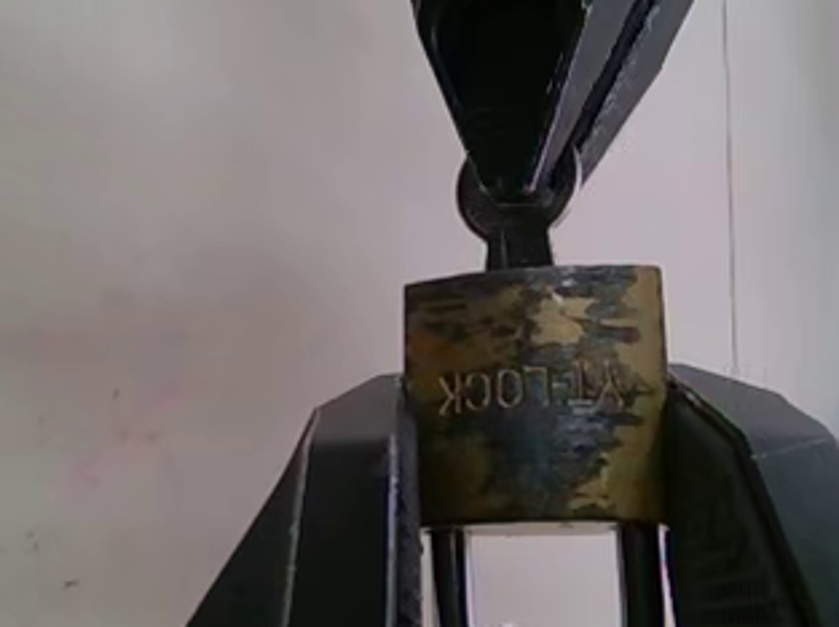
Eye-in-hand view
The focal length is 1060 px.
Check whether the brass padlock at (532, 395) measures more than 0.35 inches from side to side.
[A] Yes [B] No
[A] Yes

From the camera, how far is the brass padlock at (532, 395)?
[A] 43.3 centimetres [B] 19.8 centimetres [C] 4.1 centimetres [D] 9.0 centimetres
[D] 9.0 centimetres

